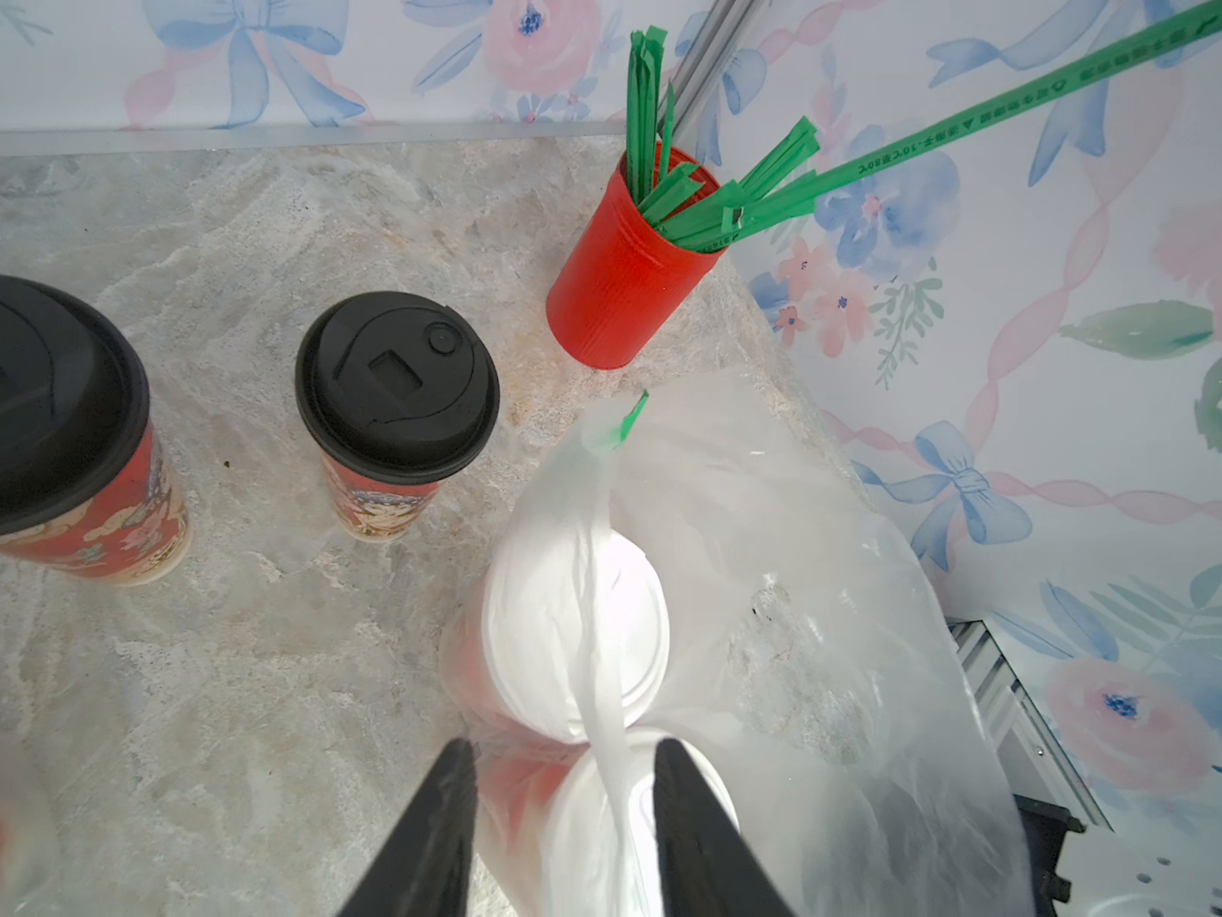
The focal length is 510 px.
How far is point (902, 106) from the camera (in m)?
0.518
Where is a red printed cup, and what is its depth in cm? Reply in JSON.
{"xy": [122, 539], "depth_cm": 23.0}
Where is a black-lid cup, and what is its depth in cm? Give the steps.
Location: (397, 390)
Endpoints: (315, 439), (495, 372)
Apparent size = √((495 - 315)² + (439 - 372)²) = 192 px
True size ≈ 8.1 cm
Depth = focal length × true size / apparent size = 510 × 8.1 / 192 = 21.5 cm
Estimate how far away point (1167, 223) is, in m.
0.405
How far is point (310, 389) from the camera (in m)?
0.219
